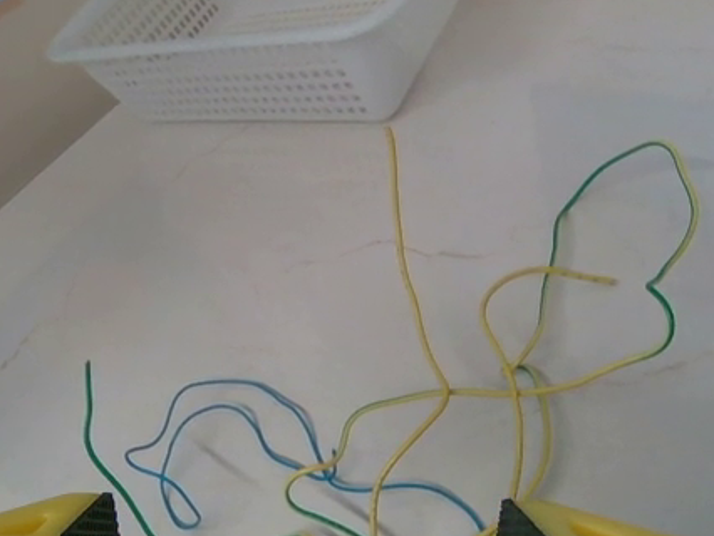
(1) Out of the surface at 356,180 and the surface at 684,505, which is closer in?
A. the surface at 684,505 B. the surface at 356,180
Solution: A.
(2) Estimate depth: the surface at 166,128.
A. 13.8 centimetres B. 62.3 centimetres C. 29.3 centimetres
Solution: B.
(3) Work out whether the surface at 260,17 or the surface at 689,309 is the more distant one.
A. the surface at 689,309 B. the surface at 260,17
Solution: B.
(4) How distant is the surface at 563,432 from the surface at 166,128?
A. 5.1 centimetres B. 46.7 centimetres C. 10.7 centimetres D. 22.4 centimetres
Solution: B.
(5) Work out how far the surface at 563,432 is from the camera's viewpoint.
A. 31.6 centimetres B. 63.0 centimetres C. 44.6 centimetres
Solution: A.
(6) Could you estimate how far the surface at 661,186 is from the camera?
A. 66.8 centimetres B. 14.0 centimetres C. 39.7 centimetres D. 23.6 centimetres
Solution: C.
(7) dist the surface at 661,186 to the surface at 689,309?
A. 8.9 centimetres B. 14.4 centimetres
Solution: A.
